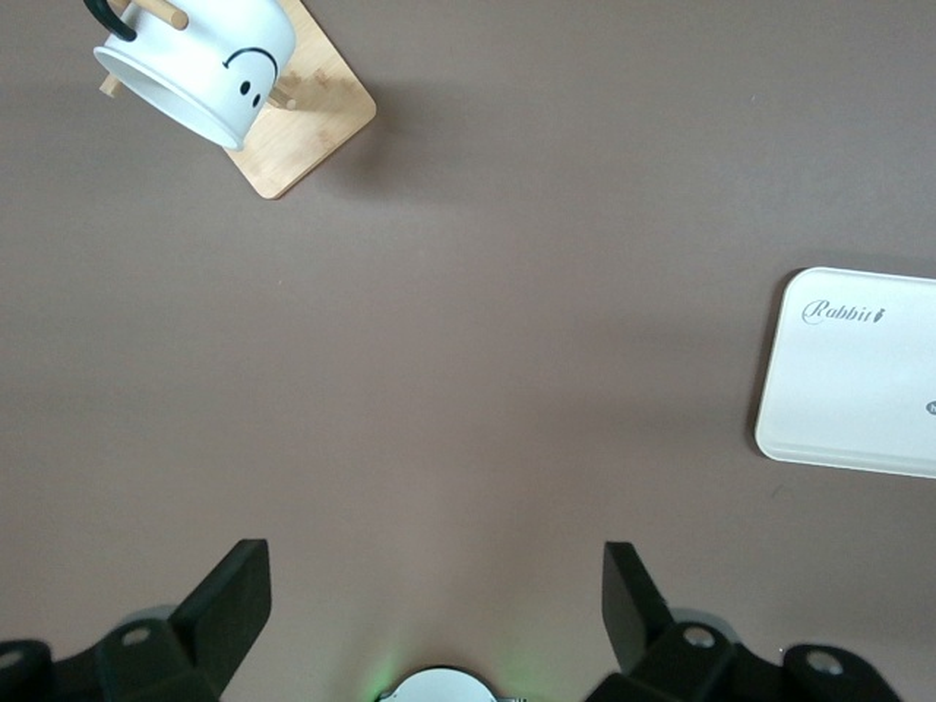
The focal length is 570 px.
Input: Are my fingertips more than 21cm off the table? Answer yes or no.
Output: Yes
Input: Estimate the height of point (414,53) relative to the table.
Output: 0.0cm
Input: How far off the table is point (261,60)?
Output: 26.3cm
